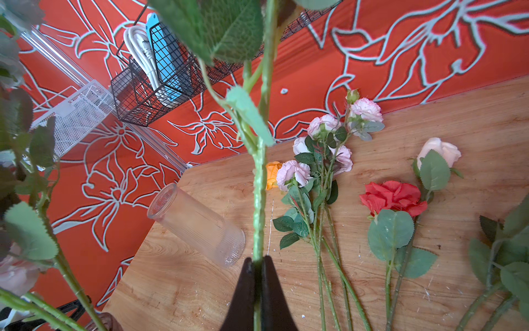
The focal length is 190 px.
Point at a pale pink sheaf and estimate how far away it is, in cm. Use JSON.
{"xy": [296, 170], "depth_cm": 38.8}
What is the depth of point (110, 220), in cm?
66.3
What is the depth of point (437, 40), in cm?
33.0
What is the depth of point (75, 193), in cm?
60.2
